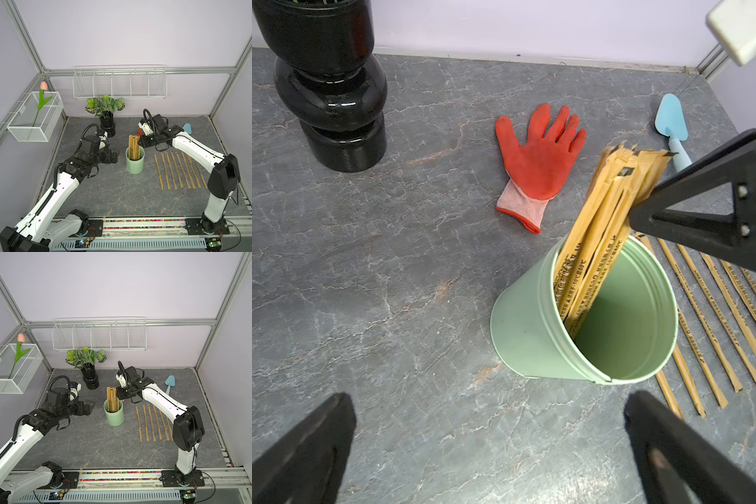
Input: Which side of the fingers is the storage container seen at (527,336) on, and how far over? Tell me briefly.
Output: Looks like 35 millimetres to the right.
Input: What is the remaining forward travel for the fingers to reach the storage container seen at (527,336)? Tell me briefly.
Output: 113 millimetres.
